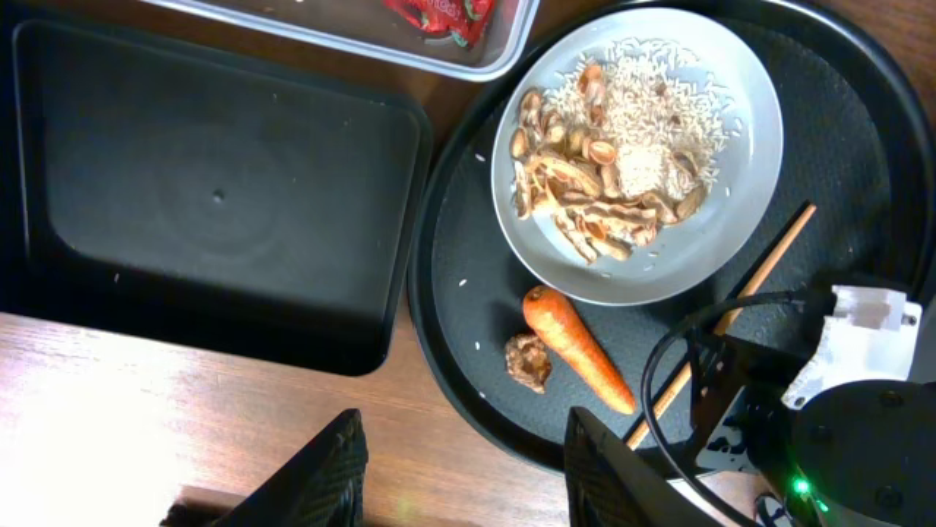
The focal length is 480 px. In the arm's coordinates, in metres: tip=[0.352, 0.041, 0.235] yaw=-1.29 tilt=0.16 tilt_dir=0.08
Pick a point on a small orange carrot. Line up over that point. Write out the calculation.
Small orange carrot: at (550, 315)
Where the gripper would land: (457, 209)
Gap right in the picture ≈ 0.064 m
Gap up in the picture ≈ -0.067 m
Picture right, in the arm's axes = (cos(yaw), sin(yaw)) = (cos(-1.29), sin(-1.29)) = (0.277, -0.961)
Picture up, in the arm's axes = (-sin(yaw), cos(yaw)) = (0.961, 0.277)
Move = gap right * picture right + gap up * picture up = 0.064 * (0.277, -0.961) + (-0.067) * (0.961, 0.277) = (-0.047, -0.080) m
Target = tip + move = (0.352, 0.041) + (-0.047, -0.080) = (0.305, -0.039) m
Length of the move = sqrt((-0.047)^2 + (-0.080)^2) = 0.093 m
Lined up before moving (within 0.02 m)? 0.093 >= 0.02, so no
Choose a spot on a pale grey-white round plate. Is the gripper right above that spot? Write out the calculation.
Pale grey-white round plate: at (693, 246)
Where the gripper would land: (457, 209)
Gap right in the picture ≈ 0.166 m
Gap up in the picture ≈ -0.025 m
Picture right, in the arm's axes = (cos(yaw), sin(yaw)) = (cos(-1.29), sin(-1.29)) = (0.277, -0.961)
Picture up, in the arm's axes = (-sin(yaw), cos(yaw)) = (0.961, 0.277)
Move = gap right * picture right + gap up * picture up = 0.166 * (0.277, -0.961) + (-0.025) * (0.961, 0.277) = (0.022, -0.166) m
Target = tip + move = (0.352, 0.041) + (0.022, -0.166) = (0.374, -0.125) m
Length of the move = sqrt(0.022^2 + (-0.166)^2) = 0.167 m
Lined up (within 0.02 m)? 0.167 >= 0.02, so no
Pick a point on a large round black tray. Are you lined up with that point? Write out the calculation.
Large round black tray: at (859, 144)
Where the gripper would land: (457, 209)
Gap right in the picture ≈ 0.273 m
Gap up in the picture ≈ 0.046 m
Picture right, in the arm's axes = (cos(yaw), sin(yaw)) = (cos(-1.29), sin(-1.29)) = (0.277, -0.961)
Picture up, in the arm's axes = (-sin(yaw), cos(yaw)) = (0.961, 0.277)
Move = gap right * picture right + gap up * picture up = 0.273 * (0.277, -0.961) + 0.046 * (0.961, 0.277) = (0.120, -0.250) m
Target = tip + move = (0.352, 0.041) + (0.120, -0.250) = (0.472, -0.209) m
Length of the move = sqrt(0.120^2 + (-0.250)^2) = 0.277 m
Lined up (within 0.02 m)? 0.277 >= 0.02, so no
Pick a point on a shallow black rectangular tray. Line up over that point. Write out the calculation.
Shallow black rectangular tray: at (212, 176)
Where the gripper would land: (457, 209)
Gap right in the picture ≈ -0.161 m
Gap up in the picture ≈ 0.022 m
Picture right, in the arm's axes = (cos(yaw), sin(yaw)) = (cos(-1.29), sin(-1.29)) = (0.277, -0.961)
Picture up, in the arm's axes = (-sin(yaw), cos(yaw)) = (0.961, 0.277)
Move = gap right * picture right + gap up * picture up = -0.161 * (0.277, -0.961) + 0.022 * (0.961, 0.277) = (-0.023, 0.161) m
Target = tip + move = (0.352, 0.041) + (-0.023, 0.161) = (0.329, 0.202) m
Length of the move = sqrt((-0.023)^2 + 0.161^2) = 0.163 m
Lined up before moving (within 0.02 m)? 0.163 >= 0.02, so no
